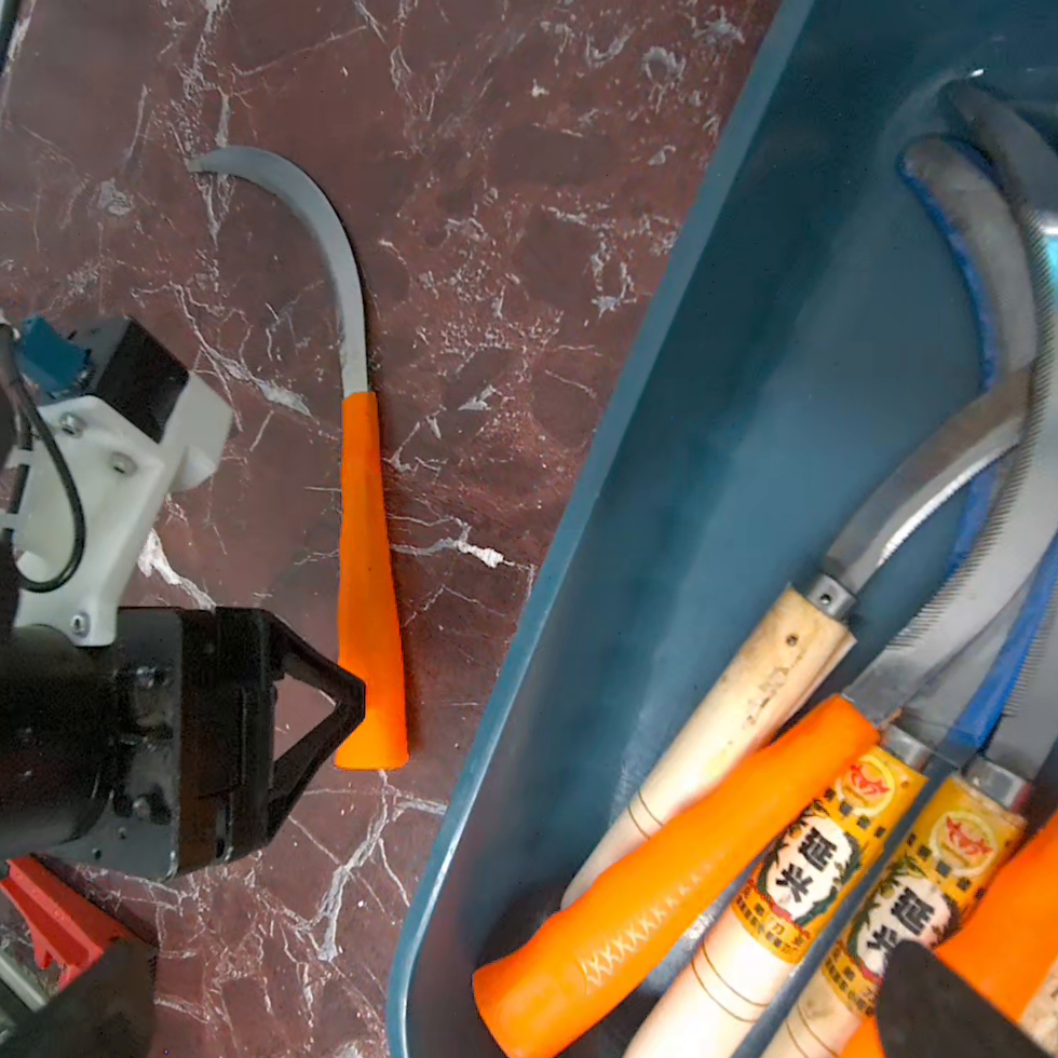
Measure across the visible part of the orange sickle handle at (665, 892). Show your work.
Actual size ~ 14.5 cm
Endpoints: (491, 1033), (874, 725)
Size in pixels = sqrt((874 - 491)**2 + (1033 - 725)**2) = 491 px
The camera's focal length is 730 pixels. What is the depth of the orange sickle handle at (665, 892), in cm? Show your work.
Distance = focal length * actual size / size in pixels = 730 * 14.5 / 491 = 21.6 cm
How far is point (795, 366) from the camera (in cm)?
22.6
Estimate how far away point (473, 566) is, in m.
0.288
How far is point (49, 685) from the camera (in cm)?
18.3
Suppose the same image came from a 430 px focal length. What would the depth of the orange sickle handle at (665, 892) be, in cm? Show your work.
Distance = focal length * actual size / size in pixels = 430 * 14.5 / 491 = 12.7 cm
